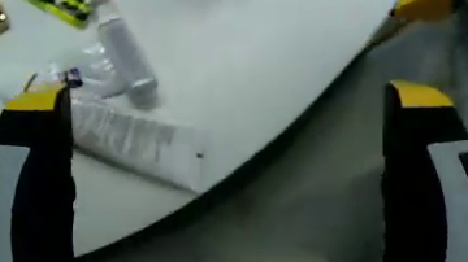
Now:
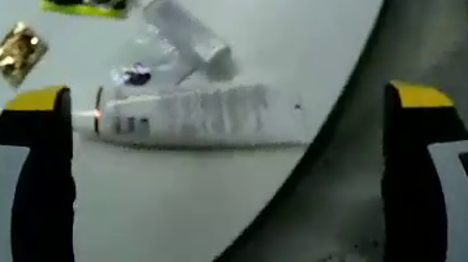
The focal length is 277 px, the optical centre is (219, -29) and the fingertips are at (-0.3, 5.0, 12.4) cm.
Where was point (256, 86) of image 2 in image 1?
[167, 124]
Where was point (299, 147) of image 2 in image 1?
[188, 192]
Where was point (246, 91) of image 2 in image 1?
[155, 125]
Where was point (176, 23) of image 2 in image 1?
[121, 48]
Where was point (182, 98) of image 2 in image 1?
[97, 109]
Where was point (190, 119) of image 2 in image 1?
[97, 129]
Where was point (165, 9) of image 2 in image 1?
[116, 32]
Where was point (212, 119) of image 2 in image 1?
[115, 136]
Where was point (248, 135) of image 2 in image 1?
[143, 162]
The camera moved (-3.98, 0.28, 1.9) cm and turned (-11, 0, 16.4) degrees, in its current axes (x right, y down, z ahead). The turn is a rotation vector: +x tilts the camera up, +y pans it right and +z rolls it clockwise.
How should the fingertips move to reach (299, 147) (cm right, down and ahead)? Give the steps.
Match in image 1: (188, 192)
Lens distortion: too large to triangulate
Depth by eye ≈ 17.4 cm
Right of the camera ≈ 6.1 cm
Down from the camera ≈ 13.4 cm
Offset = (right, down, depth) - fingertips = (6.1, 13.4, 17.4) - (-0.3, 5.0, 12.4) = (6.4, 8.4, 5.0) cm
Between the fingers? no
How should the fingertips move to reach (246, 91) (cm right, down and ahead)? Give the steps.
Match in image 1: (155, 125)
Lens distortion: too large to triangulate
Depth by eye ≈ 19.6 cm
Right of the camera ≈ 2.1 cm
Down from the camera ≈ 9.1 cm
Offset = (right, down, depth) - fingertips = (2.1, 9.1, 19.6) - (-0.3, 5.0, 12.4) = (2.4, 4.1, 7.2) cm
Between the fingers? no
